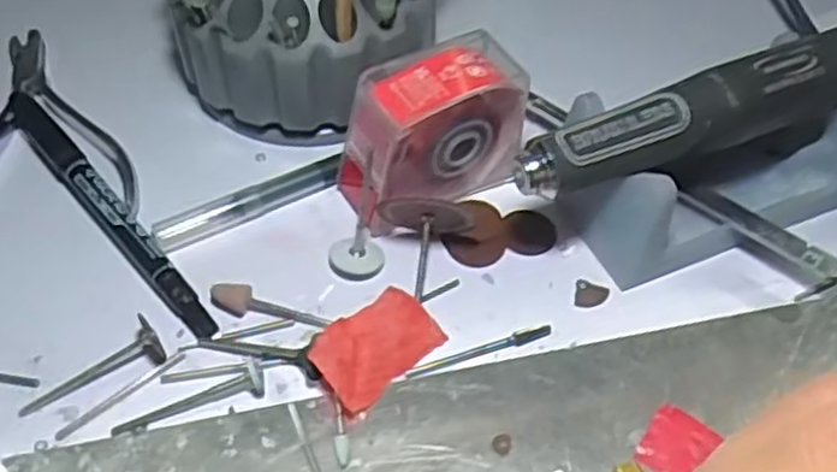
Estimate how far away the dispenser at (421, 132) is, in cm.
29.5
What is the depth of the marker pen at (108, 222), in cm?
30.0
